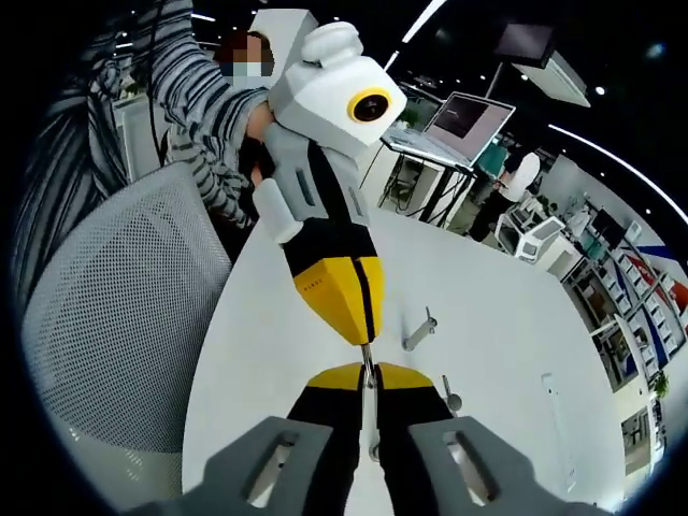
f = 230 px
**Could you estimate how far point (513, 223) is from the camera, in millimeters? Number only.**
1760

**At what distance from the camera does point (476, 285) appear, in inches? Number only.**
17.9

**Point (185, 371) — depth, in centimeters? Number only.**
17.9

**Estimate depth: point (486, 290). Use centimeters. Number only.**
45.3

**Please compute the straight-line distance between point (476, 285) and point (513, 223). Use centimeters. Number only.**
182.1

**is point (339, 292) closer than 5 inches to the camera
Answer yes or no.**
Yes

